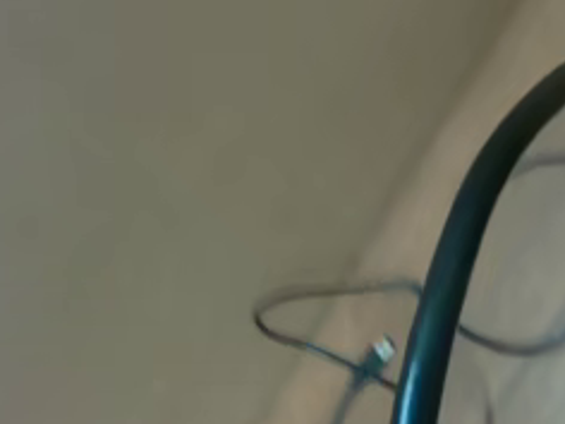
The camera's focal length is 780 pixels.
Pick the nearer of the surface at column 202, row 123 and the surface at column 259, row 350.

The surface at column 202, row 123

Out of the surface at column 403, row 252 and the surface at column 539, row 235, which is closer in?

The surface at column 539, row 235

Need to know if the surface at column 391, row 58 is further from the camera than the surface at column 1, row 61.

Yes

